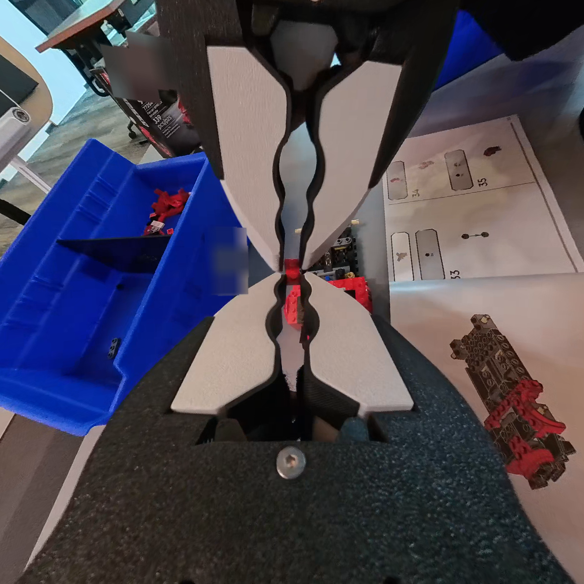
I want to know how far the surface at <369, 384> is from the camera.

Roughly 69mm from the viewpoint.

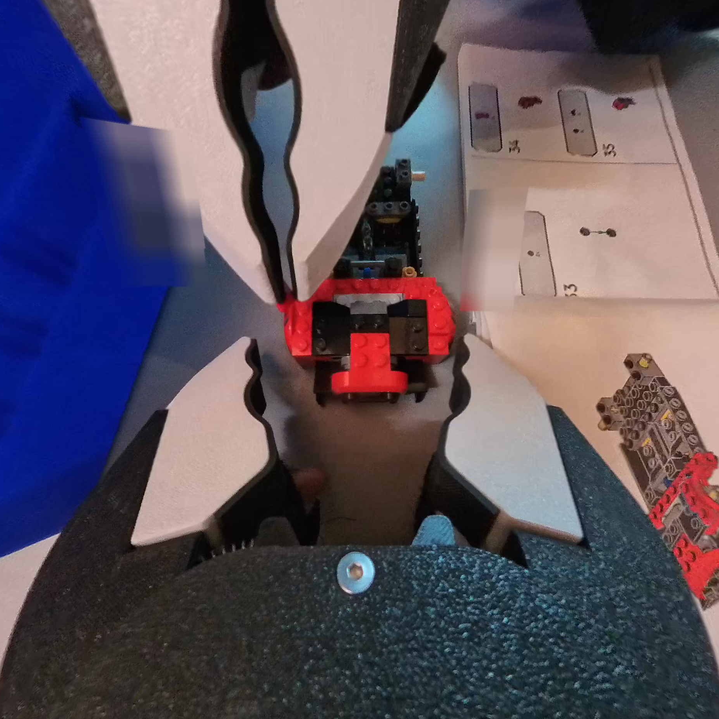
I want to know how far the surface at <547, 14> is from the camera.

Roughly 219mm from the viewpoint.

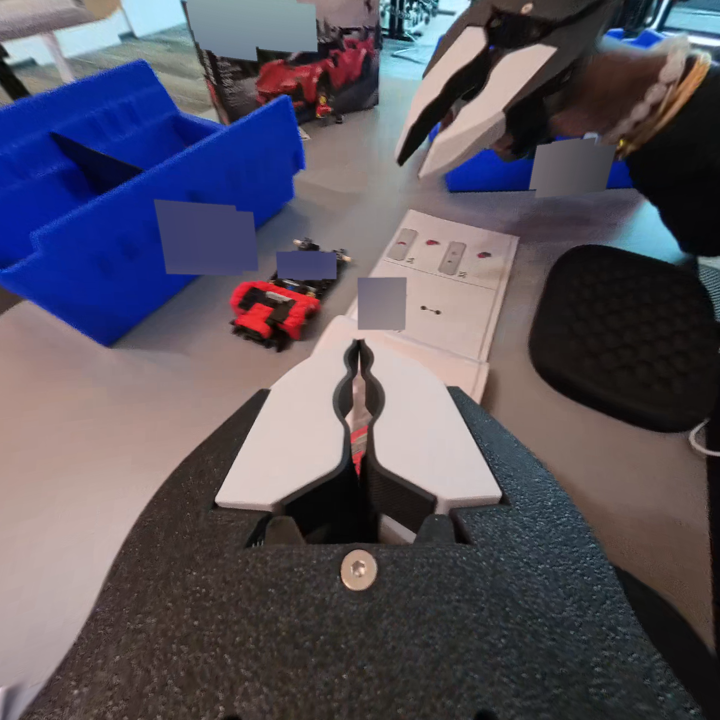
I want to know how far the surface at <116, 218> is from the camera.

Roughly 213mm from the viewpoint.

